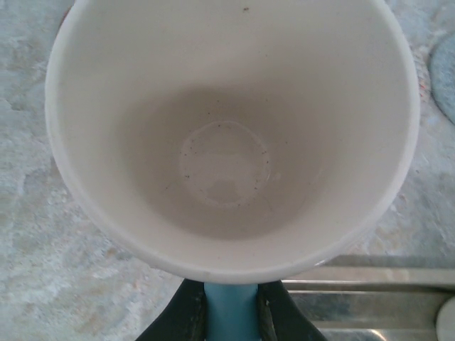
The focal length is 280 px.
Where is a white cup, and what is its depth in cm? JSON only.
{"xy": [234, 136], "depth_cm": 16.4}
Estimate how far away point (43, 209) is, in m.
0.210
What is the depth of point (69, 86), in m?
0.062
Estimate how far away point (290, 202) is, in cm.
10.3
